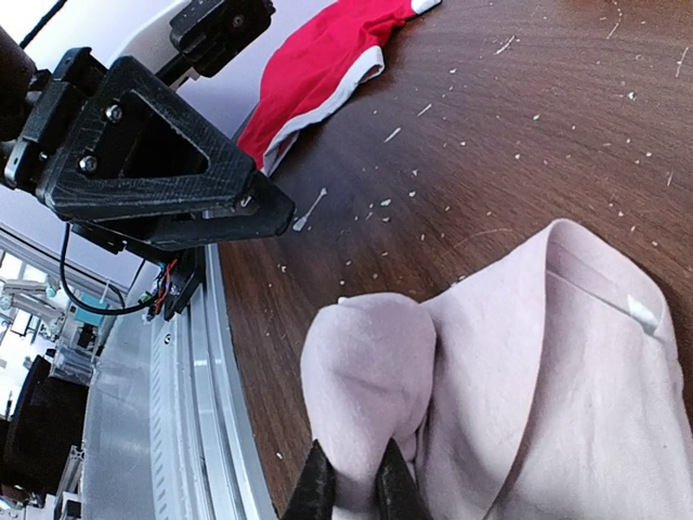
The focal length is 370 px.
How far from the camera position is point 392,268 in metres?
0.148

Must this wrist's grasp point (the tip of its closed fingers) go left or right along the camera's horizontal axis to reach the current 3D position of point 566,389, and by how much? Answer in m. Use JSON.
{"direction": "right", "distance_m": 0.052}

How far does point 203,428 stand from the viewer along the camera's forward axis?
200 mm

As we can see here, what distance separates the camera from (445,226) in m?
0.137

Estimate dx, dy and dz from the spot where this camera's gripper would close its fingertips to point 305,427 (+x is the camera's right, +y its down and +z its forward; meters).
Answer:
(-0.021, 0.016, 0.050)

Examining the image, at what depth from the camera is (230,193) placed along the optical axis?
110 mm

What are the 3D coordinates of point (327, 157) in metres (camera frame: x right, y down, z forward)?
(-0.016, -0.066, 0.237)

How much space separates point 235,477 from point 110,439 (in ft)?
1.067

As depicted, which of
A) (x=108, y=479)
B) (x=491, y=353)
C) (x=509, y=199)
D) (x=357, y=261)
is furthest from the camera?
(x=108, y=479)

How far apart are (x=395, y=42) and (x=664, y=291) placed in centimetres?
25.6

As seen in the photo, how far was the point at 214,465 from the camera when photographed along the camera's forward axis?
0.572ft

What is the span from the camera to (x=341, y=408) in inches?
3.15

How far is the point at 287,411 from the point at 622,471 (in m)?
0.134

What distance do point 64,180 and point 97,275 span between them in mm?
589

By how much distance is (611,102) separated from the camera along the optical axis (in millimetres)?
101

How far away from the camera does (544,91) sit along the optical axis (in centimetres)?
12.7

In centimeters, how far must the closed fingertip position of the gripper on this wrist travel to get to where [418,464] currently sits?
1.9

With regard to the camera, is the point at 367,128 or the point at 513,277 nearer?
the point at 513,277

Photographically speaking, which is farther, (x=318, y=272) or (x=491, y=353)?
(x=318, y=272)

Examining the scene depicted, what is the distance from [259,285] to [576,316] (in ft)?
0.607

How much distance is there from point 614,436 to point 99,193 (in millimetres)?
168

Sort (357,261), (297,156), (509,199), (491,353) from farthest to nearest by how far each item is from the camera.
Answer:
(297,156)
(357,261)
(509,199)
(491,353)

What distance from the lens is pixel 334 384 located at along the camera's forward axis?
8.3cm

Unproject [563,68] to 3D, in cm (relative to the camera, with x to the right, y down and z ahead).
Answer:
(8.9, -7.9, 12.3)

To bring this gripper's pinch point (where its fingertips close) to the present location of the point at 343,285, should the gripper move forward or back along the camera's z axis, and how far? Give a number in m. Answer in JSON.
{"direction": "forward", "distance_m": 0.074}

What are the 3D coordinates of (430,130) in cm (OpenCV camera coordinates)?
(3.8, -6.2, 17.0)

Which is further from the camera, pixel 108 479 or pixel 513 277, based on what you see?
pixel 108 479
